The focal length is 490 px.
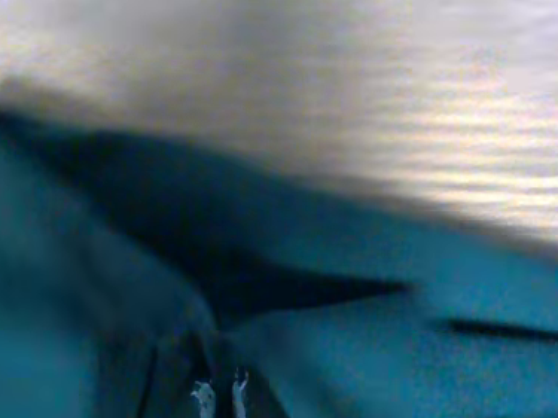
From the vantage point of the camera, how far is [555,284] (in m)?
0.17

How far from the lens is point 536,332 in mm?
170

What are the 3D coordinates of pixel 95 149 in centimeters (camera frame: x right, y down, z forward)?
(-5.8, -1.9, 14.7)

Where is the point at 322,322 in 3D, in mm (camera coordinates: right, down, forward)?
(13, 35, 150)

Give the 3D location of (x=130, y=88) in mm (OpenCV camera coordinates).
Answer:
(-49, -40, 155)

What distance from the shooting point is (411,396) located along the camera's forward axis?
15.1 cm

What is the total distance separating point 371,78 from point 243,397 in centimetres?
12.6

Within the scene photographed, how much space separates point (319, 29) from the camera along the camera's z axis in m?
0.17

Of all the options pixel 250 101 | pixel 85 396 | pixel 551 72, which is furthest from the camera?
pixel 551 72

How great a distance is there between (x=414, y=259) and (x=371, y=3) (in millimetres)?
89

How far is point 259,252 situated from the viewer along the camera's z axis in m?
0.15

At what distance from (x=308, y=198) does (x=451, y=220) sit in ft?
0.17

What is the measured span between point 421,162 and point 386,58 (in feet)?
0.12

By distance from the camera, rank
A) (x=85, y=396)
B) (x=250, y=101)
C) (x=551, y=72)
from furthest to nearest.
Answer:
1. (x=551, y=72)
2. (x=250, y=101)
3. (x=85, y=396)

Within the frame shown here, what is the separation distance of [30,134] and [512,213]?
16.6 cm

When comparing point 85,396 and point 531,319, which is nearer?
point 85,396

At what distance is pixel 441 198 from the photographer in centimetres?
17.5

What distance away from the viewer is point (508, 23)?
7.18 inches

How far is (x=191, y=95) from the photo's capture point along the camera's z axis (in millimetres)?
159

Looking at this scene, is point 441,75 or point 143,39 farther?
point 441,75

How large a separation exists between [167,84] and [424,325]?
0.11m

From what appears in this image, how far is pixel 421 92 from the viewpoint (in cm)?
17.5

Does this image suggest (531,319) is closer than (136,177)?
No
